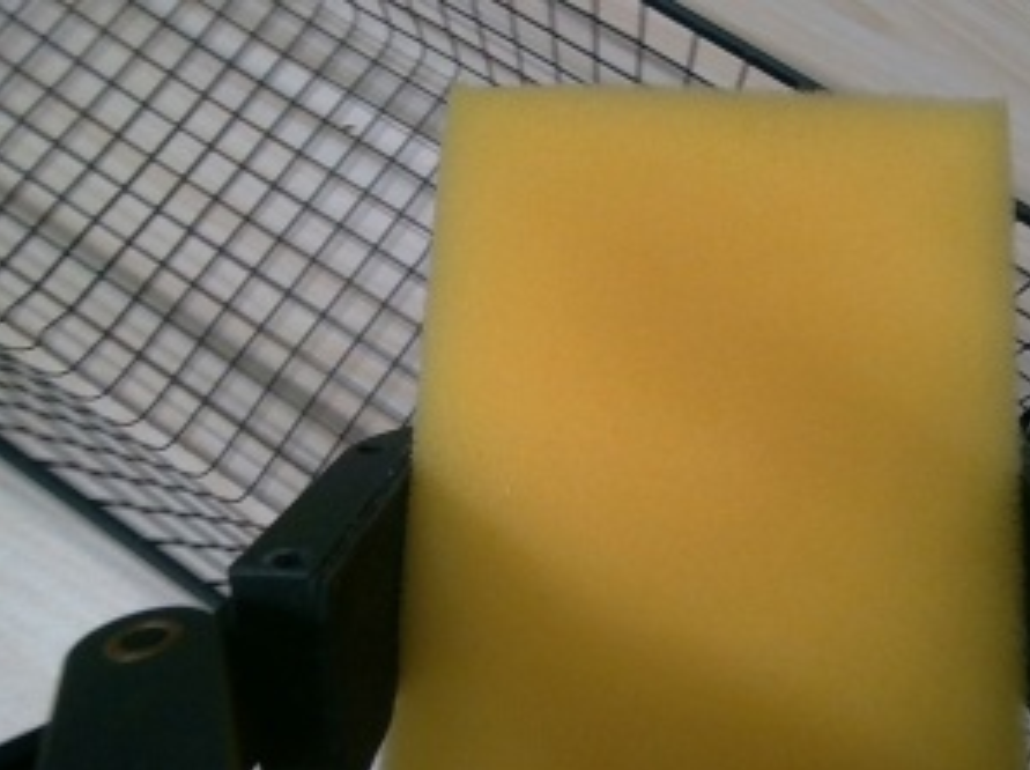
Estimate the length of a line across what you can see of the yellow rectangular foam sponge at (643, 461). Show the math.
Actual span: about 6.0 cm
Edge pixels: (414, 461), (1014, 461)
Apparent span = 1014 - 414 = 600 px
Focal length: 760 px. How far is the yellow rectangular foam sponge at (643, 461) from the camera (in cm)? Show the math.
Distance = focal length * actual span / apparent span = 760 * 6.0 / 600 = 7.6 cm
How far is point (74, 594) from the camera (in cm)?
20.5
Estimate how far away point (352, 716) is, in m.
0.064
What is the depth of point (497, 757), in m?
0.069
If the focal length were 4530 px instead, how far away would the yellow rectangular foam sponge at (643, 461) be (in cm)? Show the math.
Distance = focal length * actual span / apparent span = 4530 * 6.0 / 600 = 45.3 cm
